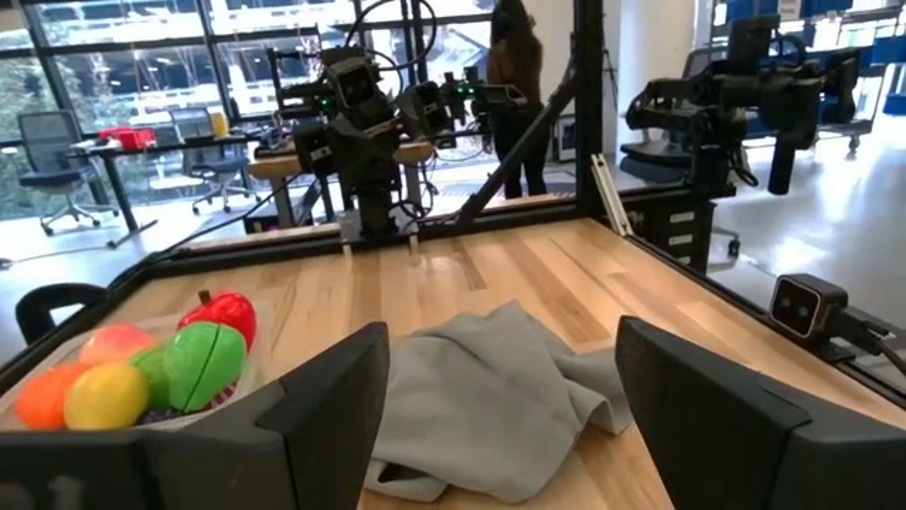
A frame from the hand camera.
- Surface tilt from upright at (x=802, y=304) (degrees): 8
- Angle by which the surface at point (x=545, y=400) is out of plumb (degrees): 55
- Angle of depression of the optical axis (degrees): 22
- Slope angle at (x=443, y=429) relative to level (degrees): 22
